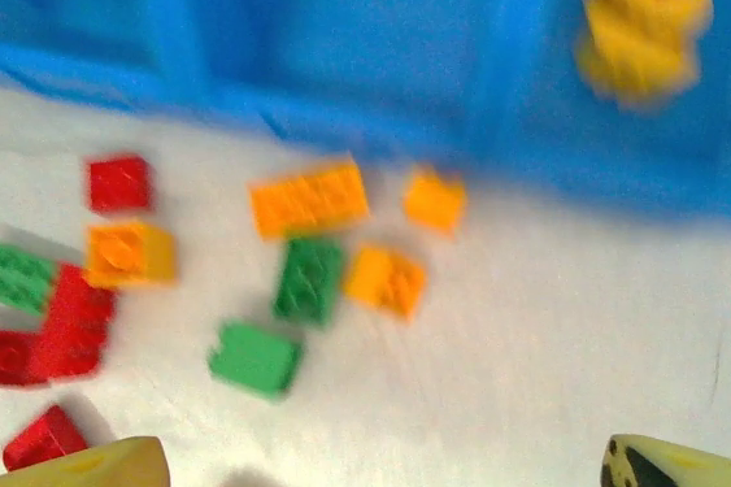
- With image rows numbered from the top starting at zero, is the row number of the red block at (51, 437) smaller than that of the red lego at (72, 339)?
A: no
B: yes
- A
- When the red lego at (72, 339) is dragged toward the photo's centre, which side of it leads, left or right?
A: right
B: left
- A
